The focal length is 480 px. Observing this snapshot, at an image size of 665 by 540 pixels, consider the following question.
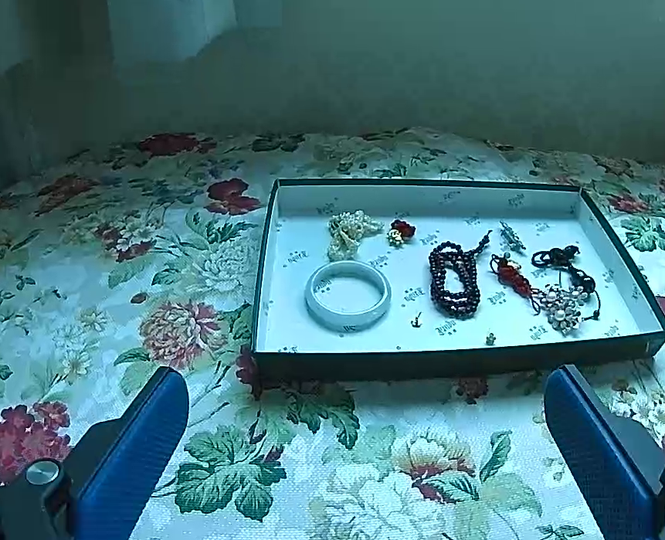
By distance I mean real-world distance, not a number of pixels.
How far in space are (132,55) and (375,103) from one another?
35.3 centimetres

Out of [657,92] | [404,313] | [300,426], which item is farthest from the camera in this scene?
[657,92]

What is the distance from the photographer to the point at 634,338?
0.31 m

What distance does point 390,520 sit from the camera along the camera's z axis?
257 millimetres

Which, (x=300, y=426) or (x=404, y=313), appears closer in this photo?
(x=300, y=426)

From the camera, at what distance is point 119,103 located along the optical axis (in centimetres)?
62.6

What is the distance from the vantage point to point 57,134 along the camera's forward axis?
67.1 centimetres

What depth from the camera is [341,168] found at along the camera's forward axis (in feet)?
1.83

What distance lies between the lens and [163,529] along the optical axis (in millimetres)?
248

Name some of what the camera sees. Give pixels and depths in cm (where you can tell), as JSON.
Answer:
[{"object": "pale jade bangle", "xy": [348, 294]}, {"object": "dark red bead string", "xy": [452, 280]}, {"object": "floral-print bedspread", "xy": [368, 518], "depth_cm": 25.8}, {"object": "shallow rectangular cardboard tray", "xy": [449, 359], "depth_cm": 31.6}]

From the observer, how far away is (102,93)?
0.62 meters

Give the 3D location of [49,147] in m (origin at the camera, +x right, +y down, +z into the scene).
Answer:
(-0.484, -0.198, 0.686)

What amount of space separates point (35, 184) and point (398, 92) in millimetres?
528

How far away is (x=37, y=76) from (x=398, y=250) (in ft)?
2.08

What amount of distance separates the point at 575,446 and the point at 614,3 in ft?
2.34

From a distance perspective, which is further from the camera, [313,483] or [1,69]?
[1,69]

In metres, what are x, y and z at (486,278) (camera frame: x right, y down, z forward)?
(0.137, 0.008, 0.410)

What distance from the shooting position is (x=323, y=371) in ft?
1.05
